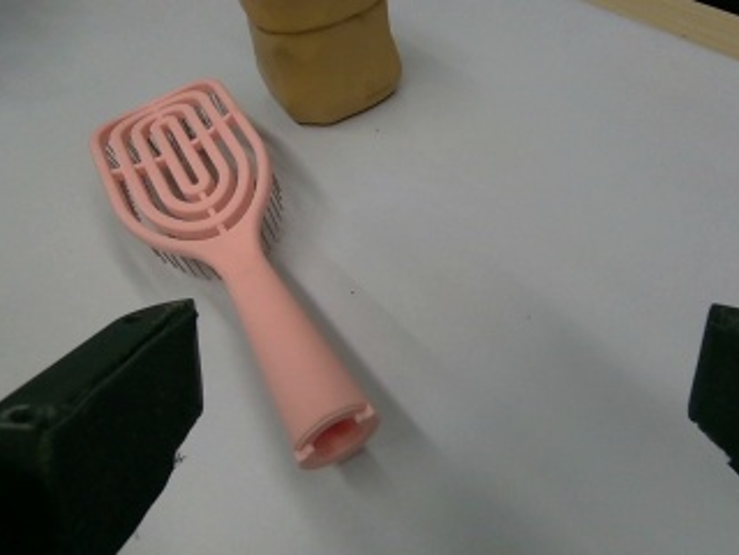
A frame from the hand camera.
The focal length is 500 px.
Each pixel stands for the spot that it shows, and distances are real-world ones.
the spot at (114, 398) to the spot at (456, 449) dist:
5.6 in.
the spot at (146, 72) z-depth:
13.6 in.
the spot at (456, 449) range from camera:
7.3 in.
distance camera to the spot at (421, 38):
13.3 in.
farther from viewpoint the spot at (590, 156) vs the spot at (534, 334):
The spot at (590, 156).
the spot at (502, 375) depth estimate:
7.8 in.
